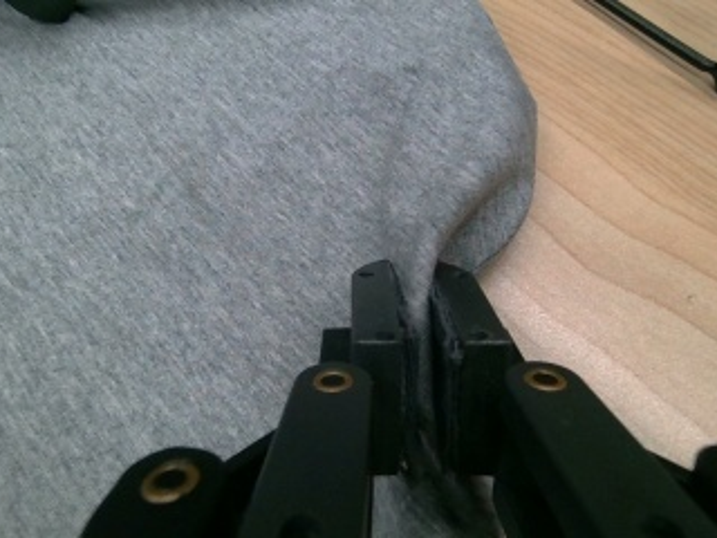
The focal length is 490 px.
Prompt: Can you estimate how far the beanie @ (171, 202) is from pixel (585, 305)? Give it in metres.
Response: 0.096

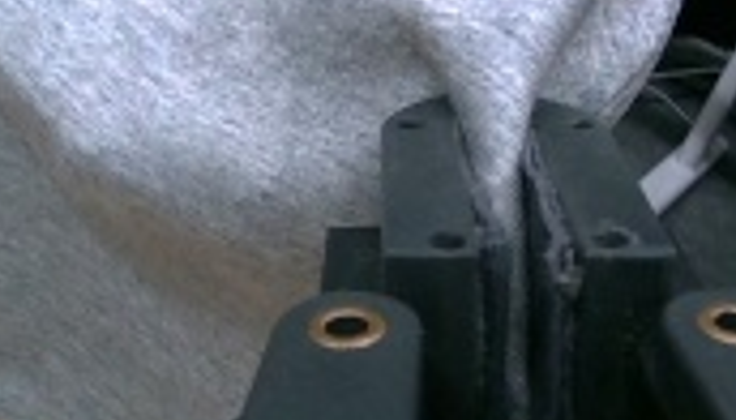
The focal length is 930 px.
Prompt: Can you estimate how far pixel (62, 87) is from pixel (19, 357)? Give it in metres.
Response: 0.069

